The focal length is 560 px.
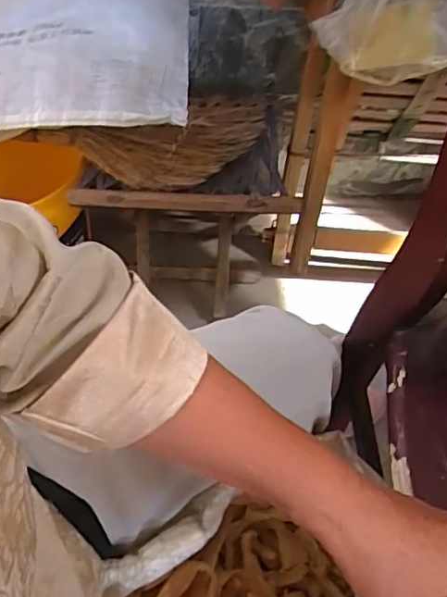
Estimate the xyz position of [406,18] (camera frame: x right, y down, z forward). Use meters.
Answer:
(0.207, -0.316, 0.616)

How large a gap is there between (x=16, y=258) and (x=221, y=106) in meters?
0.664

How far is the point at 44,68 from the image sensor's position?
2.358 feet

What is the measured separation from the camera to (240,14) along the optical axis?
0.901 metres

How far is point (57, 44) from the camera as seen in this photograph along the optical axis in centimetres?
75.1

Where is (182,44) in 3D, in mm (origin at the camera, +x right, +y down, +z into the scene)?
(-58, -358, 760)

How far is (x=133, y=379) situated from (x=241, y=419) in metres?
0.062

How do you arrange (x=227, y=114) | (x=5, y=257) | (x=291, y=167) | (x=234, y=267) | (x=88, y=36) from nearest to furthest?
(x=5, y=257)
(x=88, y=36)
(x=227, y=114)
(x=291, y=167)
(x=234, y=267)

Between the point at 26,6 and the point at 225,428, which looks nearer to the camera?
the point at 225,428

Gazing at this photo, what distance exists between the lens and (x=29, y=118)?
2.239ft

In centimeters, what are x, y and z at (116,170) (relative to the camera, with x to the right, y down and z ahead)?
(-15.2, -18.1, 76.9)

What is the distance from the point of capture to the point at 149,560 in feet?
1.474

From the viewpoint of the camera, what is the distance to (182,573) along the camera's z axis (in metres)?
0.520

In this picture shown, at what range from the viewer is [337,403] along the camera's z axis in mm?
618

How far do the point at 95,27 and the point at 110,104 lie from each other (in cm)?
15.5

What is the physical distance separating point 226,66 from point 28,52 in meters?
0.358

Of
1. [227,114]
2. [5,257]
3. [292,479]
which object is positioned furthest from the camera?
[227,114]

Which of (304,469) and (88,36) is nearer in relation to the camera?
(304,469)

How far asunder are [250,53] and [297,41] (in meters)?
0.084

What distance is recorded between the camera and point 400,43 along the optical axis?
628 mm

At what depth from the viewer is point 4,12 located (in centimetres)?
78.1

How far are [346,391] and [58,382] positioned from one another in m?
0.392

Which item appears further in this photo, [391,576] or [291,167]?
[291,167]
